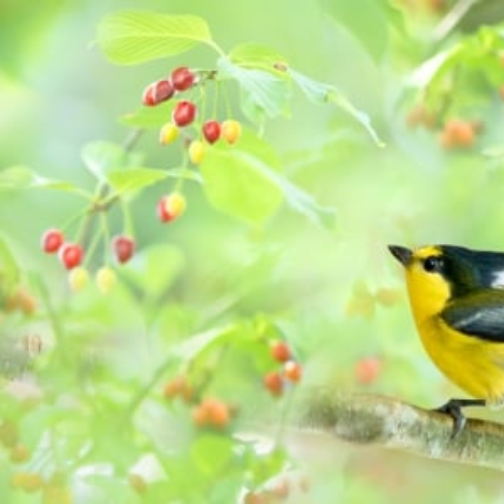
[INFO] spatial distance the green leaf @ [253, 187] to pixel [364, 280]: 116 mm
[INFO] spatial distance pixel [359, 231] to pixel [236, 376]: 84 mm
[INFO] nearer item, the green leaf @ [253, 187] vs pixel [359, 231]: the green leaf @ [253, 187]
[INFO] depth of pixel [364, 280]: 773 mm
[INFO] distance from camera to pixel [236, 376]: 754 mm
